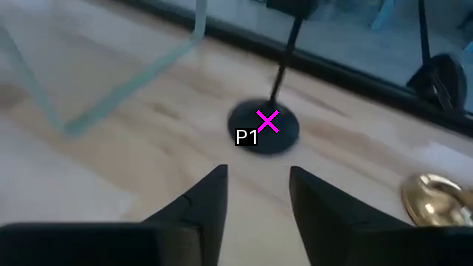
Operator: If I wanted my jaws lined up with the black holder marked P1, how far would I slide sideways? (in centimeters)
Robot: 1.7 cm to the right.
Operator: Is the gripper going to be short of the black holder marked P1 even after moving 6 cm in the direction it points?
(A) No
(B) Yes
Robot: (B) Yes
